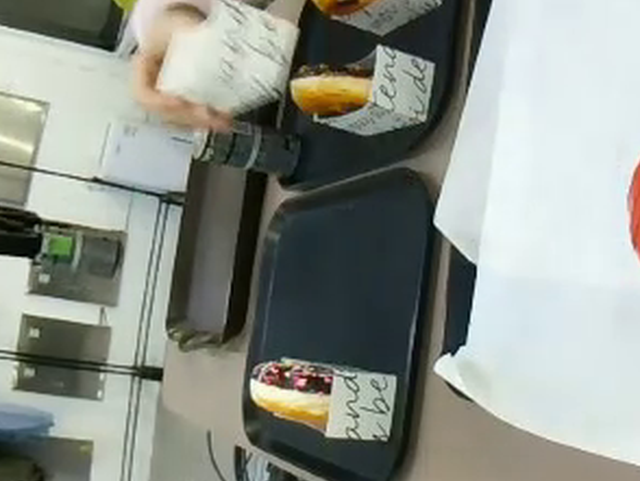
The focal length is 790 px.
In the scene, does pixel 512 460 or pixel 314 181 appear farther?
pixel 314 181

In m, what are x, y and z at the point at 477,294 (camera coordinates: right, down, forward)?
(0.102, 0.035, 0.504)

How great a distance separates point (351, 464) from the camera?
63.8 centimetres

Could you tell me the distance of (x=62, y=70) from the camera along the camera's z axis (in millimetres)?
4016

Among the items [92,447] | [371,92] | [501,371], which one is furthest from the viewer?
[92,447]

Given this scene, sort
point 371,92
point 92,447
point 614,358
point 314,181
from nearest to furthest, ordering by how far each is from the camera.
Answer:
point 614,358 < point 371,92 < point 314,181 < point 92,447

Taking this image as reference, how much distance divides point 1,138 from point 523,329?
12.826ft

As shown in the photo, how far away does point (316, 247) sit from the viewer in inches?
30.72

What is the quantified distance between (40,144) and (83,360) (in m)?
1.149

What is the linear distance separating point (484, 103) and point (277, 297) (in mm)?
393

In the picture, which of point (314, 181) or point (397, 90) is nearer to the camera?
point (397, 90)

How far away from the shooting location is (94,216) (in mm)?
4067

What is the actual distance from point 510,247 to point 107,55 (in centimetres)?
397.3

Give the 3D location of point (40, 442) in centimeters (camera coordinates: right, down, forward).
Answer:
(-150.0, 104.3, 391.5)

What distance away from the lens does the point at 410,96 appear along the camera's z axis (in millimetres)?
624

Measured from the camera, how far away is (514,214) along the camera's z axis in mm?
483

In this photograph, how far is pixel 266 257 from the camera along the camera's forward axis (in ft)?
2.903

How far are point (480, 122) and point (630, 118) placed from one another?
12.4 cm

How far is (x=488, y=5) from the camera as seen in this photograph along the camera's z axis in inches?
23.07

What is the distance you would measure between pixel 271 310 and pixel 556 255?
457 millimetres

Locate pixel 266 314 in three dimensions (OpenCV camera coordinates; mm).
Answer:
(-59, 81, 863)

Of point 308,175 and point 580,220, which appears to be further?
point 308,175

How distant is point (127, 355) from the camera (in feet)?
13.498
